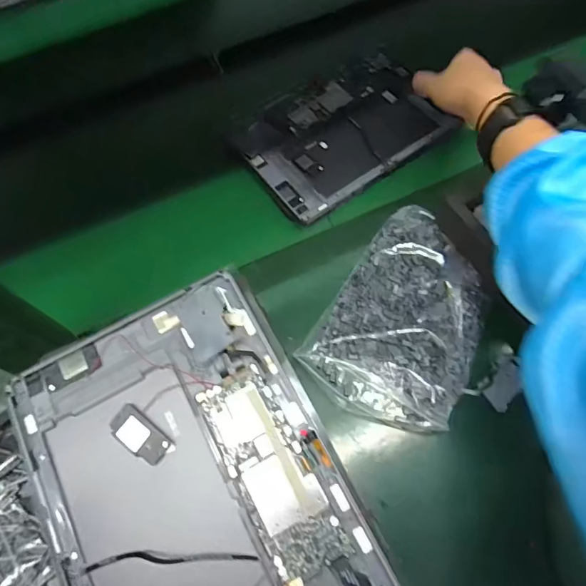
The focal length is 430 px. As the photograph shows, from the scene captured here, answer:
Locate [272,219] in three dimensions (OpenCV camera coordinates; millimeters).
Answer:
(-23, -83, 494)

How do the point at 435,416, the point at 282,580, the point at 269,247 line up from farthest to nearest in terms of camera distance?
the point at 269,247
the point at 435,416
the point at 282,580

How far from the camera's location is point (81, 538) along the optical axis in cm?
25.6

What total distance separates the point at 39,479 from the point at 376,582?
0.208 metres

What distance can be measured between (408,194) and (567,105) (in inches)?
7.28

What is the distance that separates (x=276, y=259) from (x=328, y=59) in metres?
0.314

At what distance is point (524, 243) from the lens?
0.302 m

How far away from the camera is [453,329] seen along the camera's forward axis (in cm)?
41.1

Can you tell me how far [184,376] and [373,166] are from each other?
0.345 meters

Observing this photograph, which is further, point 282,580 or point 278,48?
point 278,48

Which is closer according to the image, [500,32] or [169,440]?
[169,440]

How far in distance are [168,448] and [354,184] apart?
34.7 centimetres

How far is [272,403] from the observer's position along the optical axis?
277mm

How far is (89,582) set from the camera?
0.248m

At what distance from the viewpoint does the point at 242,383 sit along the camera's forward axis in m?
0.281

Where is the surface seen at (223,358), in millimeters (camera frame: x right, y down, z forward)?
(-46, 43, 286)

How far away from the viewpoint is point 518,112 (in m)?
0.352

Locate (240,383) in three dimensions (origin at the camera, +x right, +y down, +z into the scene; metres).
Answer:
(-0.034, 0.059, 0.281)

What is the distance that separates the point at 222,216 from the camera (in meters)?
0.510

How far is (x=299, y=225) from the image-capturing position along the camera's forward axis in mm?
486

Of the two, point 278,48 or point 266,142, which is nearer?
point 266,142

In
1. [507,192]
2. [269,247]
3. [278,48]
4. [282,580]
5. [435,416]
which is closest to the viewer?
[282,580]

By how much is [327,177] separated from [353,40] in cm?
25.0
